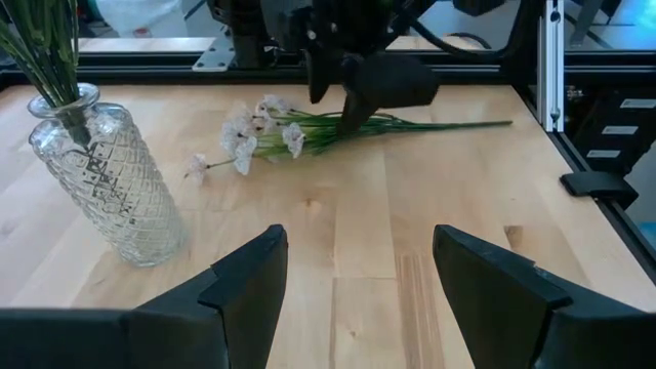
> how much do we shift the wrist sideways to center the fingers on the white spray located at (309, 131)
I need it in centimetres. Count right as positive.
-3.3
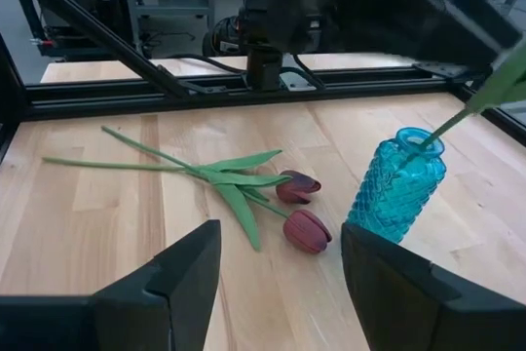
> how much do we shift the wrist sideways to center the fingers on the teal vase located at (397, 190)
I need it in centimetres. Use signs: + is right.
10.4
